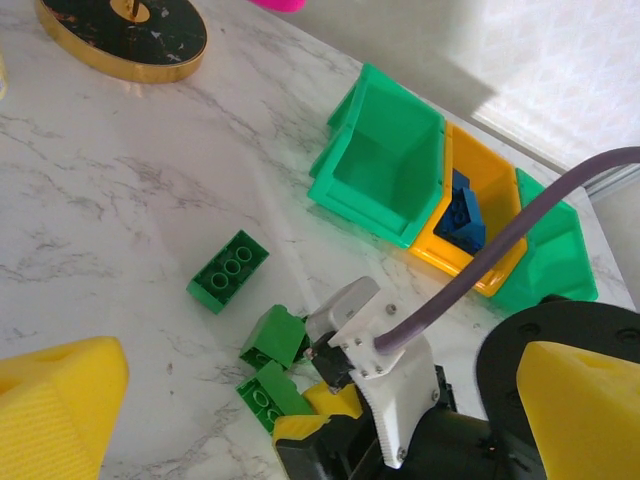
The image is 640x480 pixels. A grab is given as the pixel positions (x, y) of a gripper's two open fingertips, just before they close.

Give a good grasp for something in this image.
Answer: [[200, 253], [251, 296]]

